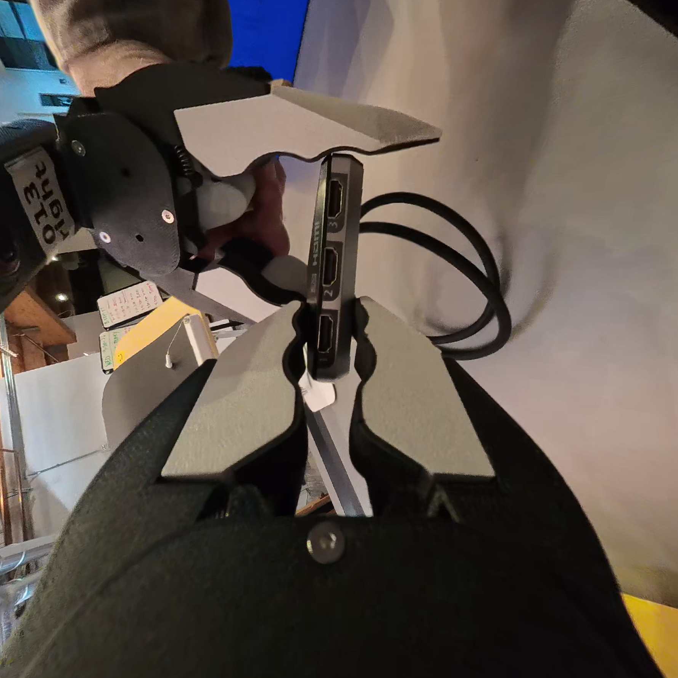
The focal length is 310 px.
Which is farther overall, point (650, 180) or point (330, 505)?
point (330, 505)

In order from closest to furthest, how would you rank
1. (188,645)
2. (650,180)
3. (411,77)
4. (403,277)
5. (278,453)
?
(188,645) → (278,453) → (650,180) → (411,77) → (403,277)

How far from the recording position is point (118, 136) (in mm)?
119

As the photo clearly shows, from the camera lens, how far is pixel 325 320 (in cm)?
11.9

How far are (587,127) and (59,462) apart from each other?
5310mm

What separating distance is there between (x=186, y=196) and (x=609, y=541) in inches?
12.35

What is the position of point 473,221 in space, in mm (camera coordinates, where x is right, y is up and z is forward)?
(91, 80, 211)

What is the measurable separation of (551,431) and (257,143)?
0.241 m

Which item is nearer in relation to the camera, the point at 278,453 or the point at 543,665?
the point at 543,665

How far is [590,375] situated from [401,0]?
273mm

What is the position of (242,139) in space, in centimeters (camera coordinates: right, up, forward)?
(-3.8, 7.9, 11.7)

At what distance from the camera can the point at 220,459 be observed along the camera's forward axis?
0.214 feet

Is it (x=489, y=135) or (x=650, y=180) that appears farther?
(x=489, y=135)

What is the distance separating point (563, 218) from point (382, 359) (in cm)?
14.9

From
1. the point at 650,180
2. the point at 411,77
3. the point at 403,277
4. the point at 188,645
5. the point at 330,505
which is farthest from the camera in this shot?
the point at 330,505

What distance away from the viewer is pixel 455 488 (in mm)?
62

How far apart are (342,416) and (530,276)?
378mm

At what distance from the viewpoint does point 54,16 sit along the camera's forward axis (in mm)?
134

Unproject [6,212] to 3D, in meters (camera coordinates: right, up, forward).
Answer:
(-0.115, 0.044, 0.100)

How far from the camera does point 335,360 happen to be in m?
0.119

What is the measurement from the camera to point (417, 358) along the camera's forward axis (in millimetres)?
94

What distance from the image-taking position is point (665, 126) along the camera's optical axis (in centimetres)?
12.8

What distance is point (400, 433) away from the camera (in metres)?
0.072
